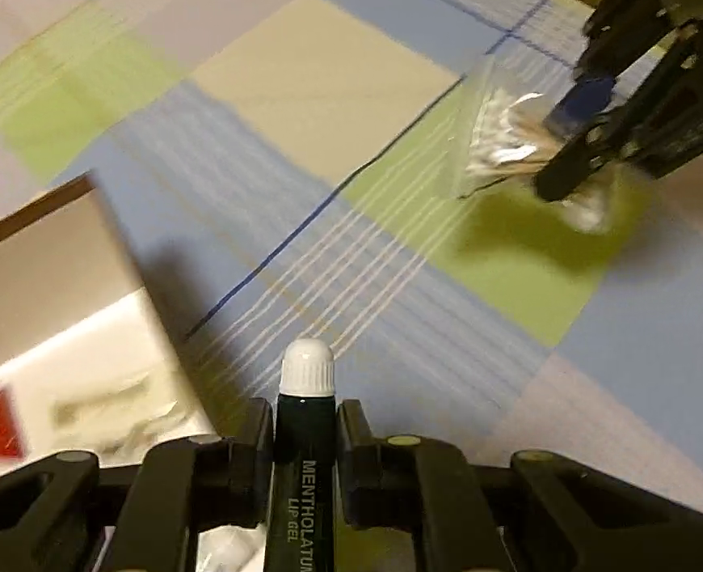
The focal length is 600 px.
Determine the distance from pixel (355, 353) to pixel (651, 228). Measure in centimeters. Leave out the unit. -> 22.1
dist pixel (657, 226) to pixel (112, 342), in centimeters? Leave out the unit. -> 36.6
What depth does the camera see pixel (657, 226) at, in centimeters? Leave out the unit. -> 37.7
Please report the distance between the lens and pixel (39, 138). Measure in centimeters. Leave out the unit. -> 42.4
